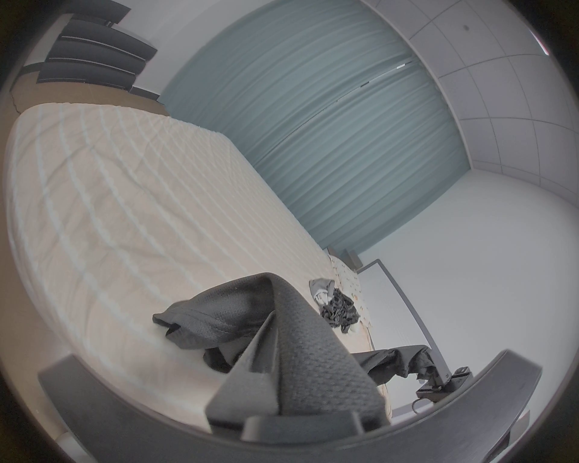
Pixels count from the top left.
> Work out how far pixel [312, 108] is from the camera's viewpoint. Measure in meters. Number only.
1.340
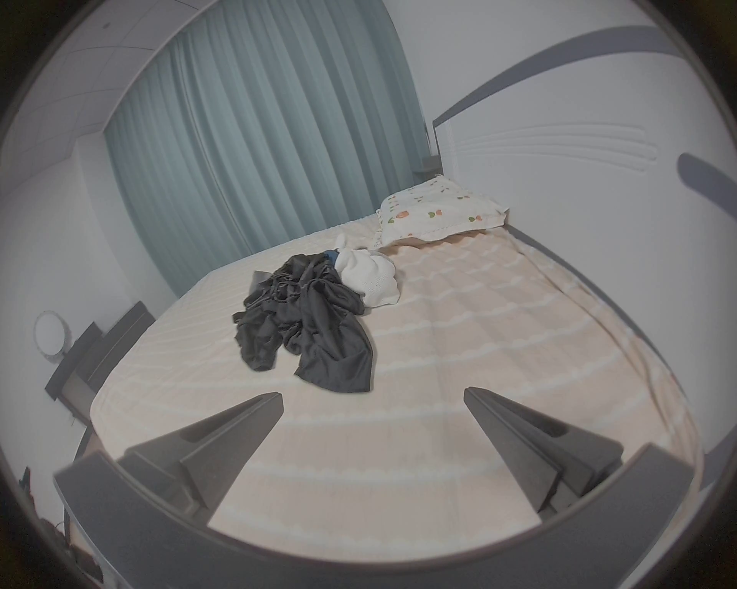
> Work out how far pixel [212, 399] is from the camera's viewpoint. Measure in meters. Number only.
0.335
